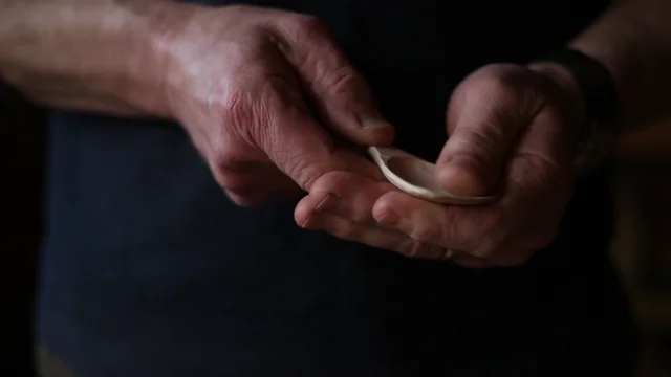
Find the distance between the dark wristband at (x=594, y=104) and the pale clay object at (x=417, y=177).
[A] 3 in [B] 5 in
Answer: B
